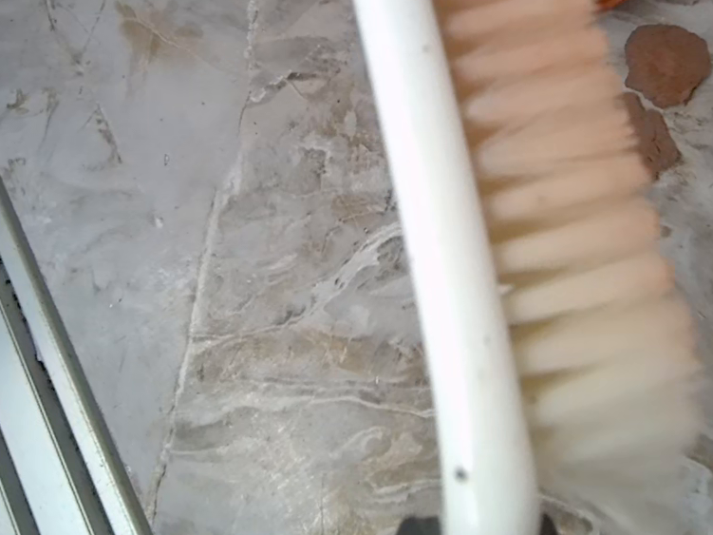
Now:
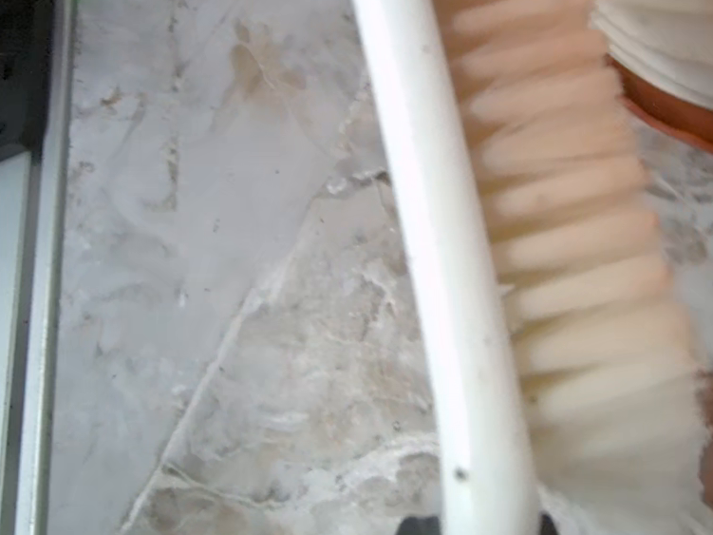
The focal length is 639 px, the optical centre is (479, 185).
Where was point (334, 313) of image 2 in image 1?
[291, 180]
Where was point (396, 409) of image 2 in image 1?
[362, 220]
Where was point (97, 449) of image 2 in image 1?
[128, 355]
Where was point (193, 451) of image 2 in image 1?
[214, 318]
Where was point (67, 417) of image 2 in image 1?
[89, 347]
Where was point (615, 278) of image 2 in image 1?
moved
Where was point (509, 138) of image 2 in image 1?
moved
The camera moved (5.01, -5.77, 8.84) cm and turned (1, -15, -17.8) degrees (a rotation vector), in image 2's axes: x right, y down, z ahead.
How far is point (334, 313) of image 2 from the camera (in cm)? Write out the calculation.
Match in image 1: (291, 180)
Lens distortion: small, but non-square pixels can throw off triangulation
Depth ≈ 24.4 cm
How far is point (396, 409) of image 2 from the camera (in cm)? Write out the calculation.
Match in image 1: (362, 220)
Lens distortion: small, but non-square pixels can throw off triangulation
Depth ≈ 22.5 cm
